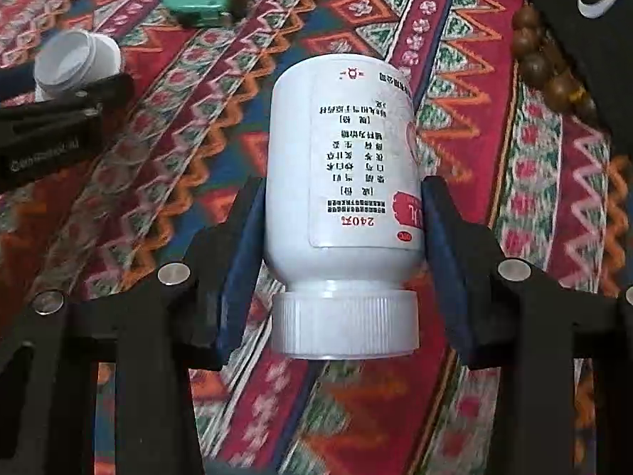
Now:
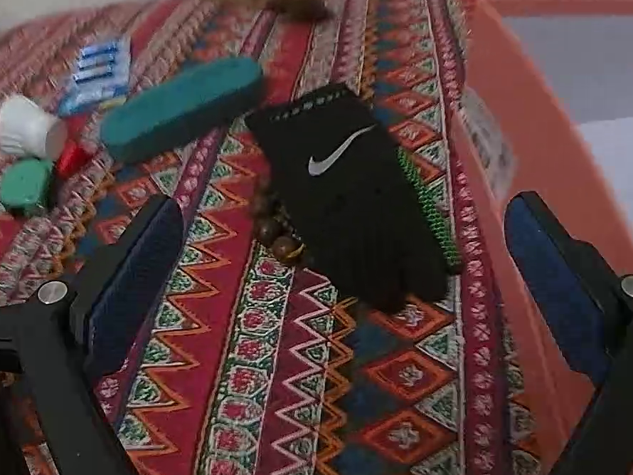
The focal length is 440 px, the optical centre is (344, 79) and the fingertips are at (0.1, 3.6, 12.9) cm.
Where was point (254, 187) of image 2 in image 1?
[511, 19]
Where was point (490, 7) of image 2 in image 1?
out of view
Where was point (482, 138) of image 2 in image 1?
out of view
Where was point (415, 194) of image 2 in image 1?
out of view
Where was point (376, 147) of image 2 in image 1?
out of view
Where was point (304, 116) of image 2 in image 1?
out of view
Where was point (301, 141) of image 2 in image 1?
out of view
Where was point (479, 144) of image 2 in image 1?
out of view
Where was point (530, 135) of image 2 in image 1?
out of view
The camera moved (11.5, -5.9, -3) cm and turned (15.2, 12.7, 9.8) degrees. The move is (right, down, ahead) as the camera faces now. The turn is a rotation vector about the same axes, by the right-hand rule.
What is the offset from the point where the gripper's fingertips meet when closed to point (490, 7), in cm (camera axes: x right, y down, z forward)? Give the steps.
In image 1: out of view, so can't triangulate
Estimated depth ≈ 27.9 cm
Right of the camera ≈ 9.7 cm
Down from the camera ≈ -4.8 cm
Offset = (right, down, depth) - fingertips = (9.7, -4.8, 27.9) - (0.1, 3.6, 12.9) = (9.6, -8.4, 15.0) cm
Would closing now pinch that exact spot? no
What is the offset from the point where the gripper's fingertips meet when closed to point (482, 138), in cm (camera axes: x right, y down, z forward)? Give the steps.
In image 1: out of view, so can't triangulate
Estimated depth ≈ 29.5 cm
Right of the camera ≈ 9.7 cm
Down from the camera ≈ 4.2 cm
Offset = (right, down, depth) - fingertips = (9.7, 4.2, 29.5) - (0.1, 3.6, 12.9) = (9.6, 0.6, 16.6) cm
Would closing now pinch that exact spot? no
